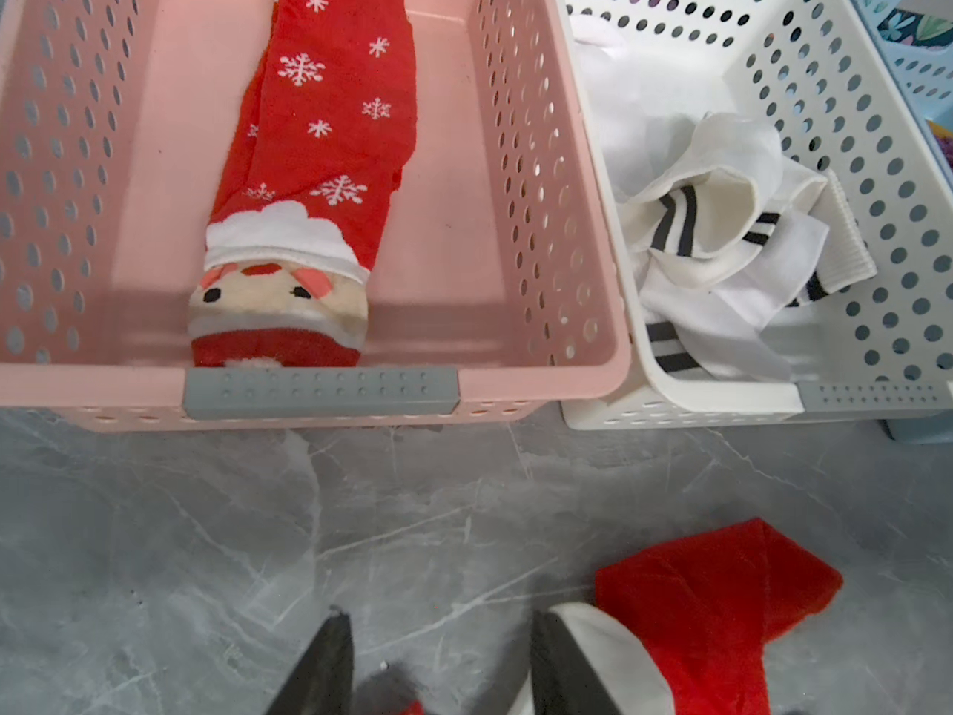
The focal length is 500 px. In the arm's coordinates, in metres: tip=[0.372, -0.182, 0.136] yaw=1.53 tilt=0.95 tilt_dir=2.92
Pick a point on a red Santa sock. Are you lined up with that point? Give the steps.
Red Santa sock: at (317, 141)
Spot straight below the gripper: (380, 631)
Gap right in the image ≈ -0.048 m
Gap up in the image ≈ 0.208 m
Image right, in the arm's axes = (cos(yaw), sin(yaw)) = (cos(1.53), sin(1.53)) = (0.041, 0.999)
Image up, in the arm's axes = (-sin(yaw), cos(yaw)) = (-0.999, 0.041)
Move = gap right × image right + gap up × image up = -0.048 × (0.041, 0.999) + 0.208 × (-0.999, 0.041) = (-0.210, -0.039) m
Target = tip + move = (0.372, -0.182) + (-0.210, -0.039) = (0.162, -0.221) m
Distance to move = √((-0.210)² + (-0.039)²) = 0.214 m
Lined up (within 0.02 m)? 0.214 ≥ 0.02, so no
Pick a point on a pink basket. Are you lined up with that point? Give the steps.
Pink basket: at (17, 218)
Spot straight below the gripper: (380, 631)
Gap right in the image ≈ -0.133 m
Gap up in the image ≈ 0.115 m
Image right, in the arm's axes = (cos(yaw), sin(yaw)) = (cos(1.53), sin(1.53)) = (0.041, 0.999)
Image up, in the arm's axes = (-sin(yaw), cos(yaw)) = (-0.999, 0.041)
Move = gap right × image right + gap up × image up = -0.133 × (0.041, 0.999) + 0.115 × (-0.999, 0.041) = (-0.120, -0.128) m
Target = tip + move = (0.372, -0.182) + (-0.120, -0.128) = (0.252, -0.310) m
Distance to move = √((-0.120)² + (-0.128)²) = 0.175 m
Lined up (within 0.02 m)? 0.175 ≥ 0.02, so no
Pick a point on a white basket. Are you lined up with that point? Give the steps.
White basket: at (919, 239)
Spot straight below the gripper: (380, 631)
Gap right in the image ≈ 0.275 m
Gap up in the image ≈ 0.175 m
Image right, in the arm's axes = (cos(yaw), sin(yaw)) = (cos(1.53), sin(1.53)) = (0.041, 0.999)
Image up, in the arm's axes = (-sin(yaw), cos(yaw)) = (-0.999, 0.041)
Move = gap right × image right + gap up × image up = 0.275 × (0.041, 0.999) + 0.175 × (-0.999, 0.041) = (-0.164, 0.282) m
Target = tip + move = (0.372, -0.182) + (-0.164, 0.282) = (0.208, 0.100) m
Distance to move = √((-0.164)² + 0.282²) = 0.326 m
Lined up (within 0.02 m)? 0.326 ≥ 0.02, so no
